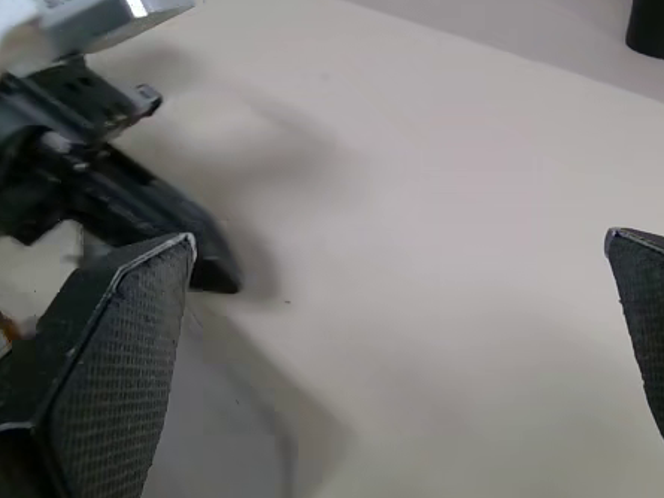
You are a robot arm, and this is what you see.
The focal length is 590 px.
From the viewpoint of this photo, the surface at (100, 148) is 226mm away.
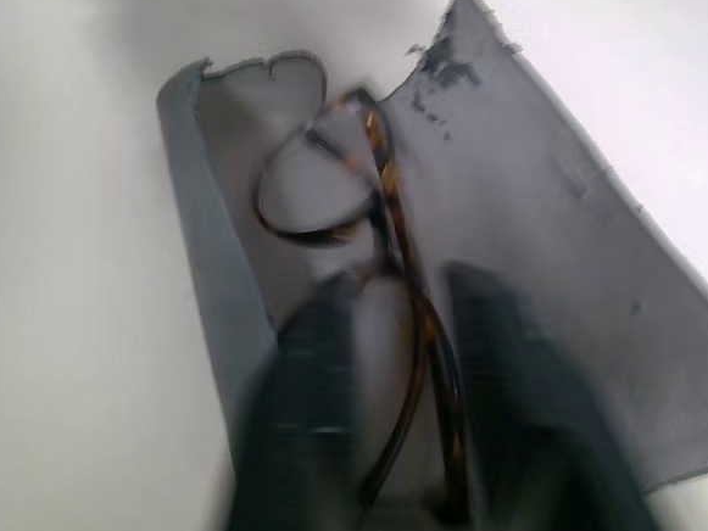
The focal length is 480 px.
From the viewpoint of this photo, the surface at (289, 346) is 73mm away.
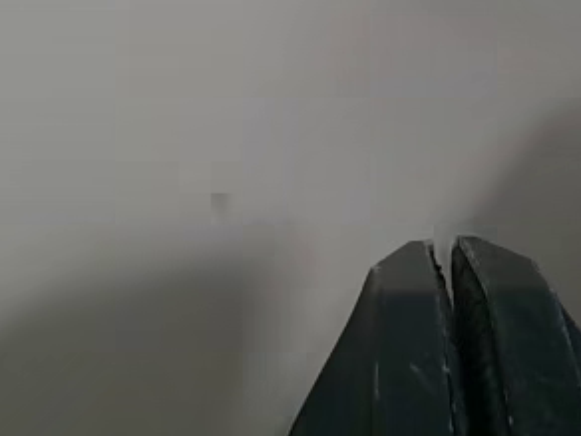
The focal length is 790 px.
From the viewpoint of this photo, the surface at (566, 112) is 158mm away.
